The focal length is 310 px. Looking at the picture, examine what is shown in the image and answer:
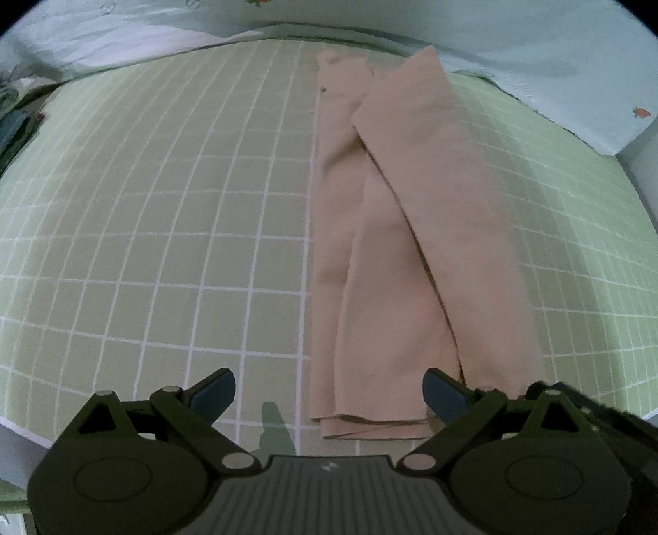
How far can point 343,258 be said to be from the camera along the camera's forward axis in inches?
9.20

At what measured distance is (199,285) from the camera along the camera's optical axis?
0.223 m

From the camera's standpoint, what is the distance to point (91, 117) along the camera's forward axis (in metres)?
0.306

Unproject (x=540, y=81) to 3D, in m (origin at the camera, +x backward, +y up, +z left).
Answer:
(-0.439, 0.467, -0.475)

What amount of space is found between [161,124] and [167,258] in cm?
20.8

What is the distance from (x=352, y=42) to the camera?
43.8 cm

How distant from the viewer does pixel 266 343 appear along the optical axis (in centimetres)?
21.1

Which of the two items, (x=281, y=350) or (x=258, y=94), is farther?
(x=258, y=94)

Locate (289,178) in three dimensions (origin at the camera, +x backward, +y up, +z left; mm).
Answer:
(-275, 106, 35)

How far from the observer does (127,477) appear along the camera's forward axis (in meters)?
0.045

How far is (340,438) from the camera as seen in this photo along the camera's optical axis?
186mm

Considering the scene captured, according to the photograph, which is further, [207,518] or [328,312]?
[328,312]

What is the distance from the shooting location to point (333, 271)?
230 millimetres

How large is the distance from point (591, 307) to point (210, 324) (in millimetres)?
393

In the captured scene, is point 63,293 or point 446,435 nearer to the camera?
point 446,435

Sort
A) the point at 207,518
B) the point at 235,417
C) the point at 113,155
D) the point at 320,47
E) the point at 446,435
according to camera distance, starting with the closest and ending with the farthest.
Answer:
the point at 207,518
the point at 446,435
the point at 235,417
the point at 113,155
the point at 320,47

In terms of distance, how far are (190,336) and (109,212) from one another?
0.539 feet

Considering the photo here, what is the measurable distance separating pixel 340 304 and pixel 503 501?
0.183m

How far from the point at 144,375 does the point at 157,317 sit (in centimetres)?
4.5

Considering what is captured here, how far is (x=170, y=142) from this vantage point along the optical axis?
0.941ft

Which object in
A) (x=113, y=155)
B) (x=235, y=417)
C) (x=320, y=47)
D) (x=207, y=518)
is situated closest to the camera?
(x=207, y=518)

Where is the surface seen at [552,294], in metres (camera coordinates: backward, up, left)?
(-0.258, -0.002, -0.234)

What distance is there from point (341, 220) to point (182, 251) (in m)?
0.134
